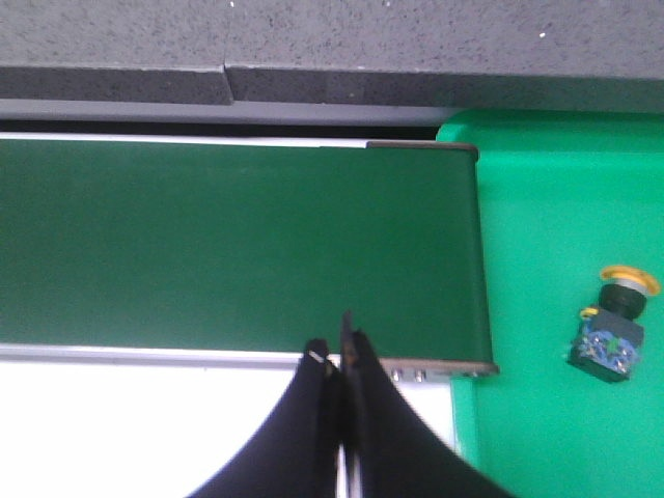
Can you tell how far the spot at pixel (513, 280) is from the camera? Measure in inches. Round it. The depth is 16 in.
More than 7.1 in between the camera and the spot at pixel (84, 263)? Reply YES or NO. YES
What's the z-distance of the spot at pixel (17, 249) from the camera? Measure in inches. Round it. It's about 13 in away.
What's nearer the camera in this picture, the spot at pixel (540, 194) or the spot at pixel (634, 83)? the spot at pixel (634, 83)
